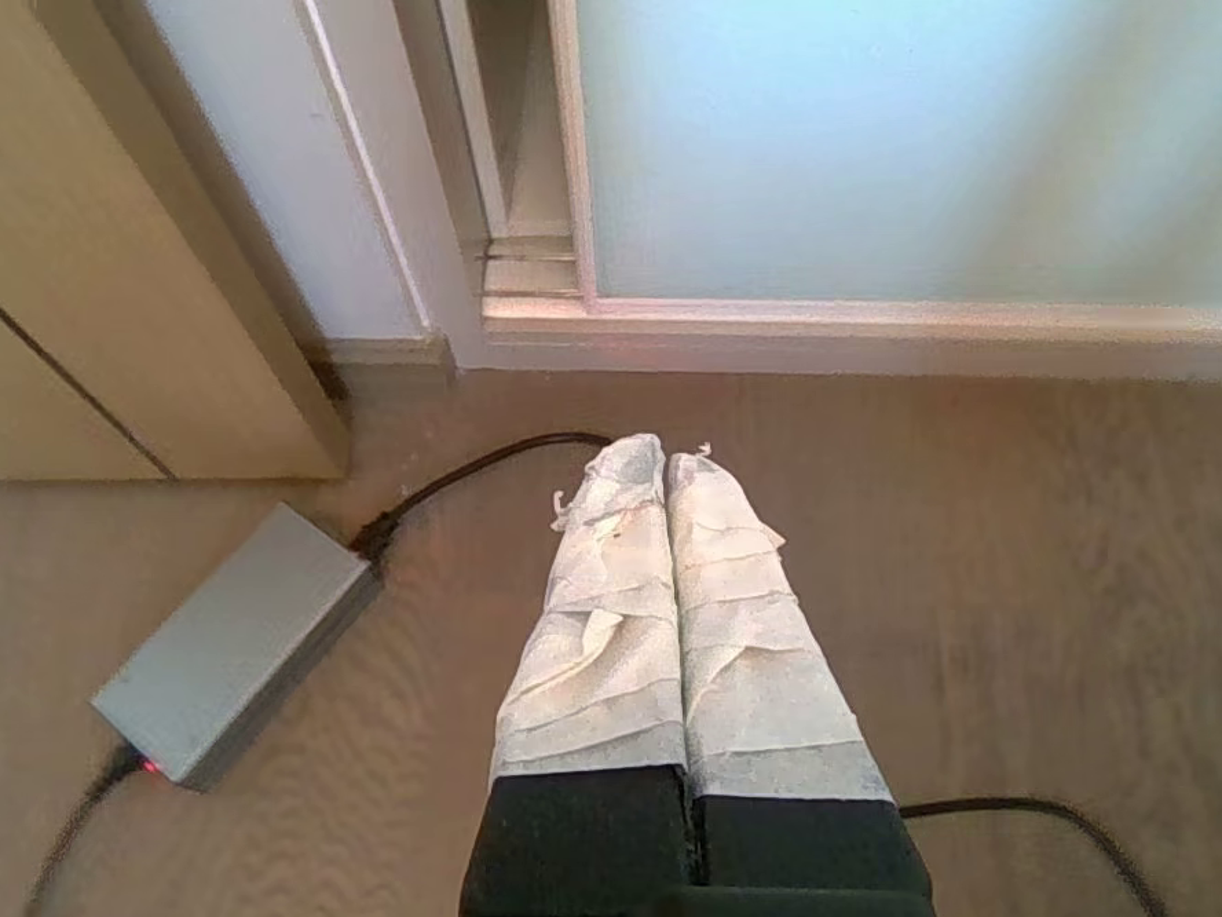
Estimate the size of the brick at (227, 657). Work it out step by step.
True size ≈ 20.7 cm
Edges: (141, 755), (333, 539)
Size in the image = √((333 - 141)² + (755 - 539)²) = 289 px
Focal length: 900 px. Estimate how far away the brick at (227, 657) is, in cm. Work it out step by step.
Depth = focal length × true size / size in the image = 900 × 20.7 / 289 = 64.5 cm
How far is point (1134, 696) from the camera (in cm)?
69.2
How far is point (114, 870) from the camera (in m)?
0.69
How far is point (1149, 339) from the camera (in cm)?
75.8
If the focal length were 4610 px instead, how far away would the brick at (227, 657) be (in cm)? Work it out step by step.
Depth = focal length × true size / size in the image = 4610 × 20.7 / 289 = 330.2 cm
